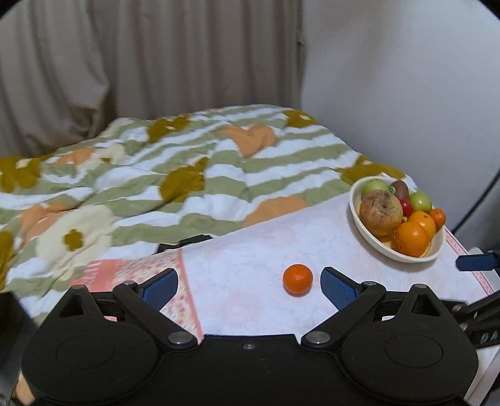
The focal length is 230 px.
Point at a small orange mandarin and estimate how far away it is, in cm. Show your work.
Pixel: (297, 279)
Opposite edges: (282, 280), (313, 280)
Span in pixels = 313 − 282 = 31 px
Actual span ≈ 3.8 cm
Depth = focal length × actual span ÷ span in pixels = 230 × 3.8 ÷ 31 = 28.2 cm
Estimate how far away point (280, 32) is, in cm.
104.6
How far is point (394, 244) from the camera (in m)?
0.32
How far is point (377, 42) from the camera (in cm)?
65.8
